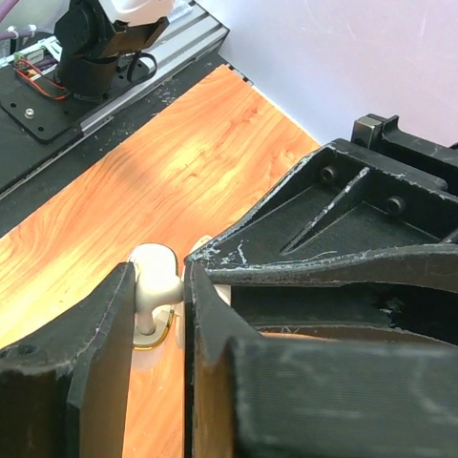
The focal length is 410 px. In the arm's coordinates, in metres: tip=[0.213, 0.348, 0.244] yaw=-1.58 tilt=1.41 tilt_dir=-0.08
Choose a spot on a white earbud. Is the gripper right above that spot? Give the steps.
White earbud: at (156, 277)
Where the gripper would land: (153, 276)
Gap right in the image ≈ 0.000 m
Gap up in the image ≈ -0.003 m
Image right, in the arm's axes = (cos(yaw), sin(yaw)) = (cos(-1.58), sin(-1.58)) = (-0.009, -1.000)
Image up, in the arm's axes = (-sin(yaw), cos(yaw)) = (1.000, -0.009)
Move = gap right · image right + gap up · image up = 0.000 · (-0.009, -1.000) + (-0.003) · (1.000, -0.009) = (-0.003, 0.000) m
Goal = tip + move = (0.213, 0.348) + (-0.003, 0.000) = (0.210, 0.348) m
Length of the move = √((-0.003)² + 0.000²) = 0.003 m
Lined up (within 0.02 m)? 0.003 < 0.02, so yes
